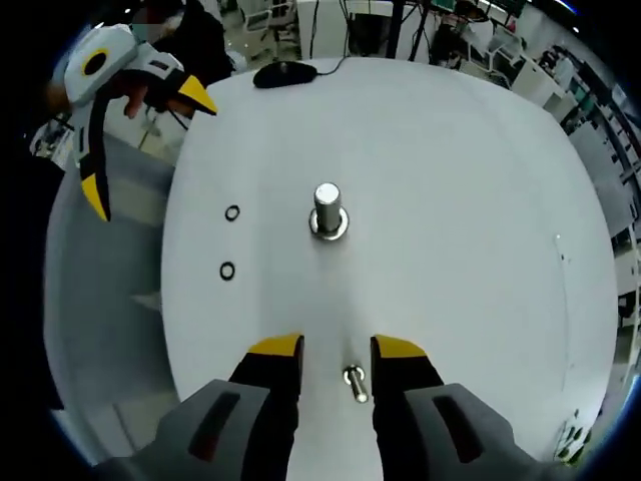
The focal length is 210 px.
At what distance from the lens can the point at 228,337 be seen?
0.177 m

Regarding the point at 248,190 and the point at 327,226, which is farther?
the point at 248,190

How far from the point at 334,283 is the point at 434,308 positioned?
0.101m

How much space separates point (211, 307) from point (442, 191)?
0.281 meters

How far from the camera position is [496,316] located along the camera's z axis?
17.3cm

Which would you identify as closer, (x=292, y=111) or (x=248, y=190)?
(x=248, y=190)

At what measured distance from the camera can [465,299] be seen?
18.2 cm

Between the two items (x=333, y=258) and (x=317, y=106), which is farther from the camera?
(x=317, y=106)

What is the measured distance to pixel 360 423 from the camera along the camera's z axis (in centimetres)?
14.9

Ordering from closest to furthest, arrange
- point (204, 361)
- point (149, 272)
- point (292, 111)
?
1. point (204, 361)
2. point (149, 272)
3. point (292, 111)

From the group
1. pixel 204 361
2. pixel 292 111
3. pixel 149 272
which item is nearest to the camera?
pixel 204 361

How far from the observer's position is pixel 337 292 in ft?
0.617

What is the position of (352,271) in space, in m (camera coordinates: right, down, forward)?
(0.022, 0.024, 0.193)

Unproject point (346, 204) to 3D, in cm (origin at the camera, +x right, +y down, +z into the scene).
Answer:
(1.8, -4.1, 21.2)

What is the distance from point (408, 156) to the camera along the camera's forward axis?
0.231 metres

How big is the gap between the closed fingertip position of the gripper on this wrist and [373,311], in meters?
0.068

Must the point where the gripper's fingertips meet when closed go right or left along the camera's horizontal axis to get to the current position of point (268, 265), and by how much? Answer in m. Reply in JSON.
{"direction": "left", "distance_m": 0.060}

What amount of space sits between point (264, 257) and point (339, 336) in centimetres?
10.2

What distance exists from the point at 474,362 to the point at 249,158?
0.350 m

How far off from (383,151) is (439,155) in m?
0.079

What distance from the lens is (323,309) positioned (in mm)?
184

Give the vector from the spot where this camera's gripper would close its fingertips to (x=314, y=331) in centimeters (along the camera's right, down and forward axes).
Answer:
(-1.6, 1.5, 5.3)

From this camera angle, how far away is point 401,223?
206 millimetres

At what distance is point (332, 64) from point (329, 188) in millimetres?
352

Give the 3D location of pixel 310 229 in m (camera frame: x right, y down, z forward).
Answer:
(-0.015, -0.013, 0.191)

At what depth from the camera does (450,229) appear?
0.666 feet

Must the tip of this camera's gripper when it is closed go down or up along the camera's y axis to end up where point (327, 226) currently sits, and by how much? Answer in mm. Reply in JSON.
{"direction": "up", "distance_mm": 77}
